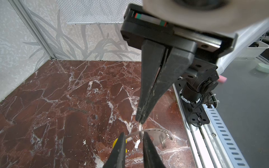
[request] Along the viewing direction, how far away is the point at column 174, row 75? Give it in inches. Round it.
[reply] The depth is 3 in.
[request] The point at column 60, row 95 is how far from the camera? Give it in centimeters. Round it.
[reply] Around 40 cm.
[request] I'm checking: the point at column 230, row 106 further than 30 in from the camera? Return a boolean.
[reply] False
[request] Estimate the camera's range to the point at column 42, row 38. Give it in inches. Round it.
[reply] The point at column 42, row 38 sits about 21 in away.
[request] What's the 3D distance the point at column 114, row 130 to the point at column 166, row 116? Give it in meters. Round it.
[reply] Roughly 0.18 m.
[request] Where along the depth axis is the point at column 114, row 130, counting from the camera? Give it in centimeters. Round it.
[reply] Roughly 30 cm.
